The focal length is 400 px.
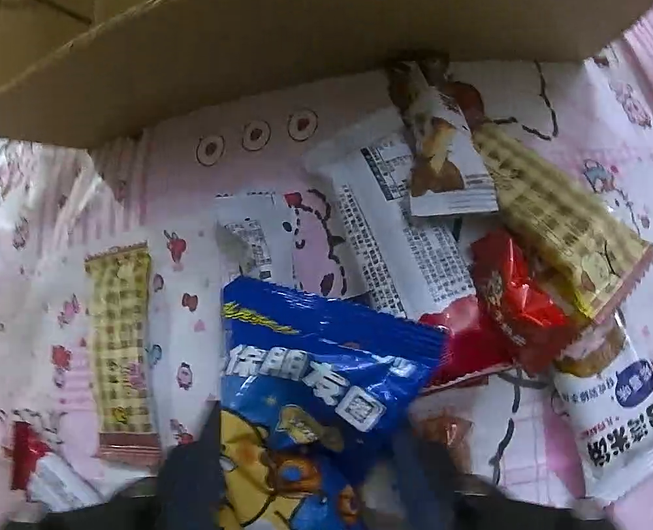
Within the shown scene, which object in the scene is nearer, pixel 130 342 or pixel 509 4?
pixel 509 4

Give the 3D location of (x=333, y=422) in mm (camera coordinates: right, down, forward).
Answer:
(2, 41, 101)

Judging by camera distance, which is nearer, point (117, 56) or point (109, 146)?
point (117, 56)

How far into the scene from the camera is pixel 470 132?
13.3 centimetres

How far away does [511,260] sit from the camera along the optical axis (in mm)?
113

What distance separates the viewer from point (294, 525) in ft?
0.30

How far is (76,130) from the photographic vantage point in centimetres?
16.5

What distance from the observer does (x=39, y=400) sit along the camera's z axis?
0.538 ft

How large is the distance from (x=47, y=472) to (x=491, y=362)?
0.666 feet

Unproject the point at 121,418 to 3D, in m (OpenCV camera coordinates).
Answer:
(-0.089, 0.064, 0.148)

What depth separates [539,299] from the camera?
0.11 meters

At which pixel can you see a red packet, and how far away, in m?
(512, 299), 0.110 m

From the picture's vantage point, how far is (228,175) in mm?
172

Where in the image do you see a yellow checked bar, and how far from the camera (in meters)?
(121, 331), 0.159 meters

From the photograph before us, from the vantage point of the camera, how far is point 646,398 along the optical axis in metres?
0.10

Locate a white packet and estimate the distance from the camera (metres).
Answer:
[402,240], 0.132 metres

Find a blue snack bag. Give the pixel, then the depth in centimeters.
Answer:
[303,398], 10.2 centimeters

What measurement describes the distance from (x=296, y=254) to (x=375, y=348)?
6.3 cm

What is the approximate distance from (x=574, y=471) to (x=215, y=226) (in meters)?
0.17

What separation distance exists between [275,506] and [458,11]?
0.538 ft

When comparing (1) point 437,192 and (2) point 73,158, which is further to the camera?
(2) point 73,158
